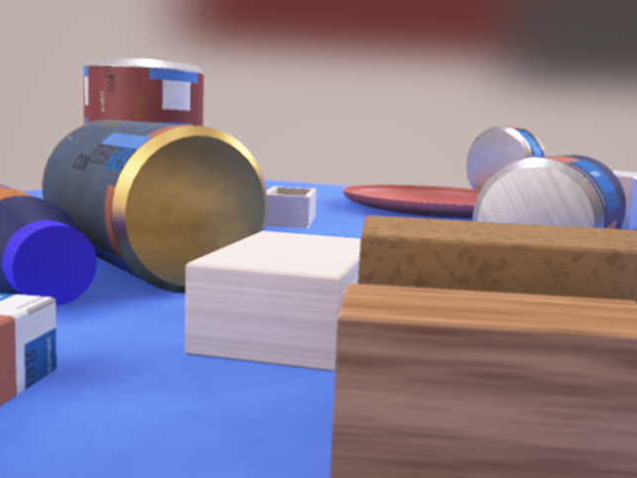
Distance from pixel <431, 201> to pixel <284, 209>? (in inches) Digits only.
9.8
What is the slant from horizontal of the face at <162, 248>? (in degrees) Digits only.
90
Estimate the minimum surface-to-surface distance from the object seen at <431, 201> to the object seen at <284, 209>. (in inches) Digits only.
2.4
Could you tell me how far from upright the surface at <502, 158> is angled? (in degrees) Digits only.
0
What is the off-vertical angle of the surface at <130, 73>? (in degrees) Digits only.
0
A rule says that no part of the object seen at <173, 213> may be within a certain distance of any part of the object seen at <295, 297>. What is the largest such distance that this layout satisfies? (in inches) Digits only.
0.8
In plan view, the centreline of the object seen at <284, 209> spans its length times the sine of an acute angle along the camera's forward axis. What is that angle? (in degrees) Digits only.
86
